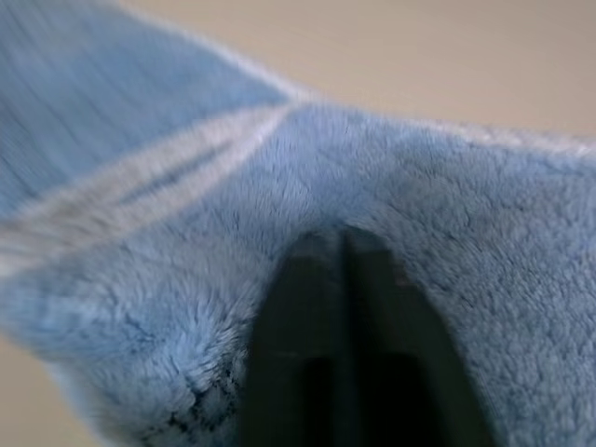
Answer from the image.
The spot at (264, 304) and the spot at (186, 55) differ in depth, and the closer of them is the spot at (264, 304).
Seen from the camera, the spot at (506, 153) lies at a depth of 100 millimetres.
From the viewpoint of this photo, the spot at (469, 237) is 92 millimetres away.
